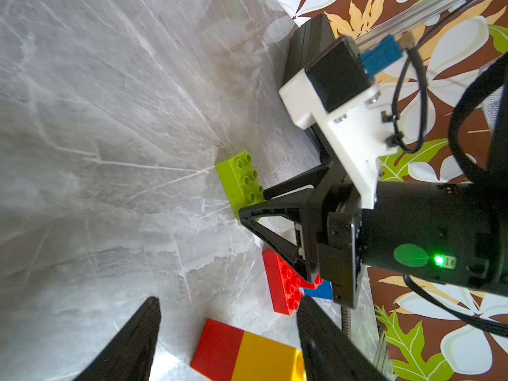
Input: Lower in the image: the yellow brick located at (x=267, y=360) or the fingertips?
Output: the yellow brick located at (x=267, y=360)
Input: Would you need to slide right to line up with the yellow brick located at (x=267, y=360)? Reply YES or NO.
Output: YES
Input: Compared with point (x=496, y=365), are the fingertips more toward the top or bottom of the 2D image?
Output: top
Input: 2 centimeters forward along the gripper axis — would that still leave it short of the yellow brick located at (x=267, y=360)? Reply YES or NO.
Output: NO
